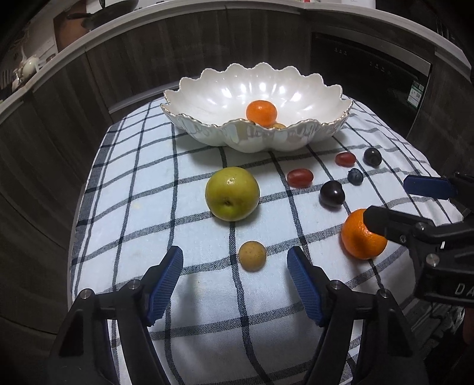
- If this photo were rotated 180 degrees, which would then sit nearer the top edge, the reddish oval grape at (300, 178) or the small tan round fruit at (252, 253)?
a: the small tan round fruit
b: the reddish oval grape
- a
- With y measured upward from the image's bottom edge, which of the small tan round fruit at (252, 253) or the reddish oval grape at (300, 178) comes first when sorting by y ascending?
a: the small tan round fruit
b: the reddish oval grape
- a
